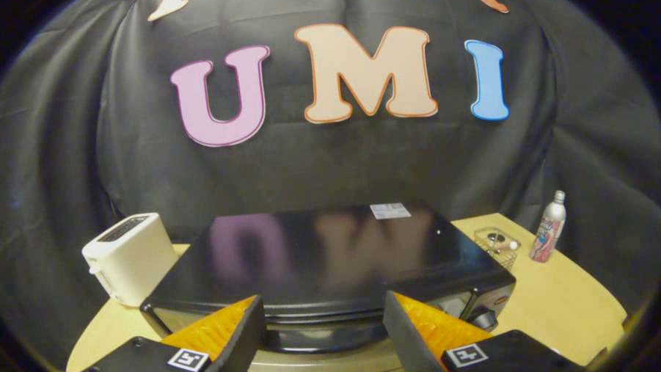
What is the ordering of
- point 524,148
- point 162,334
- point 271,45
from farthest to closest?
point 524,148, point 271,45, point 162,334

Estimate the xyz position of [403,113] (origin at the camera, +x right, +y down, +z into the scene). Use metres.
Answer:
(0.189, -0.219, 0.580)

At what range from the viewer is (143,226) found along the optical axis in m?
0.354

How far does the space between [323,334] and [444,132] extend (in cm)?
63.8

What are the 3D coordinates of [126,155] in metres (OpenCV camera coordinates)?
(-0.630, -0.127, 0.541)

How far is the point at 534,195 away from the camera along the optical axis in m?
0.665

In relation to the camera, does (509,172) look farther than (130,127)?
Yes

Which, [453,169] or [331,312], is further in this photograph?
[453,169]

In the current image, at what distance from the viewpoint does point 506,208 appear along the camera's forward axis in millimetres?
689

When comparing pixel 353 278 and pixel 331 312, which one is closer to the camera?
pixel 331 312

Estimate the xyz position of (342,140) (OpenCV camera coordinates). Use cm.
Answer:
(3.2, -13.3, 60.0)

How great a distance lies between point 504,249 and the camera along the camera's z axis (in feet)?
1.323

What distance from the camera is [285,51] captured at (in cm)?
50.2

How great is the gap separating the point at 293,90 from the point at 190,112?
11.22 inches

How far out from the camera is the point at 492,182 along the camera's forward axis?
654mm

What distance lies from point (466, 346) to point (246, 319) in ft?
0.340

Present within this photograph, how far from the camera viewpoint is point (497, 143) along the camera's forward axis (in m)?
0.610

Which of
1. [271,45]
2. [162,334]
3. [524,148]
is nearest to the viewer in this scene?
[162,334]

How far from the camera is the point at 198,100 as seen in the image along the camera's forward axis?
531 mm

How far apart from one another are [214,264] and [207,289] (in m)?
0.040

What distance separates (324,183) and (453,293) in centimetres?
51.1

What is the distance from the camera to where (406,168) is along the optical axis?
0.634 metres

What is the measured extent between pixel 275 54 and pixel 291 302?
0.599 m
